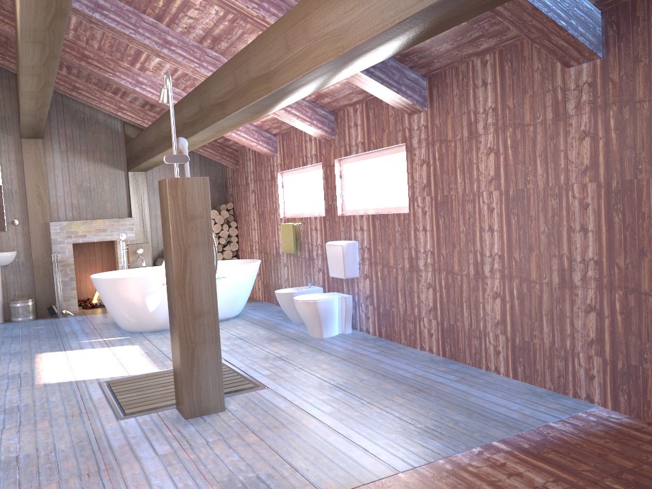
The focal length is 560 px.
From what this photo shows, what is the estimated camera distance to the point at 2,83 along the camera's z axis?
7.68 meters

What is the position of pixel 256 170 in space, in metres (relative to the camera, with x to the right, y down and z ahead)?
(-0.97, -1.03, 7.87)

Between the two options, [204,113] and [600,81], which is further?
[204,113]

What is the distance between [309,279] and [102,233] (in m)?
3.53

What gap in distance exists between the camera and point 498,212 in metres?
3.85

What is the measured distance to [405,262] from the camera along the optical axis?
191 inches

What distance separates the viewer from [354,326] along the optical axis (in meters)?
5.74

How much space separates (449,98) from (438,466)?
2653mm

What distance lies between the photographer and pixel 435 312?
4.55 m

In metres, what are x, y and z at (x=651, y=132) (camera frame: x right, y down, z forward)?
(1.65, -0.57, 2.87)

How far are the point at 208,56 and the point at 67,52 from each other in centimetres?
192

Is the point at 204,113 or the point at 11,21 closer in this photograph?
the point at 204,113

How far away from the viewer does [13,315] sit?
7.49 meters

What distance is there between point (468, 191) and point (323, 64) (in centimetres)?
165

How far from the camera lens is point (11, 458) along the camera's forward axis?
3042mm

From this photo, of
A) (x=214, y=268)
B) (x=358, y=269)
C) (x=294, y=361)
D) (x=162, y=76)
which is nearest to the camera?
(x=214, y=268)

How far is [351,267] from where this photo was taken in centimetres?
553

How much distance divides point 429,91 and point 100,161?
5660 millimetres

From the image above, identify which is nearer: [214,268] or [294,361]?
[214,268]

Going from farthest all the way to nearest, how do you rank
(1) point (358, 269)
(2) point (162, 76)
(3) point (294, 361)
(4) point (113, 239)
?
(4) point (113, 239) > (2) point (162, 76) > (1) point (358, 269) > (3) point (294, 361)

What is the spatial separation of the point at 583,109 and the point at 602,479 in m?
1.95

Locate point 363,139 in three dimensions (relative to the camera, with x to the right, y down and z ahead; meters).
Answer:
(0.35, -0.99, 5.30)

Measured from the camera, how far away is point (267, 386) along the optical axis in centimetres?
402
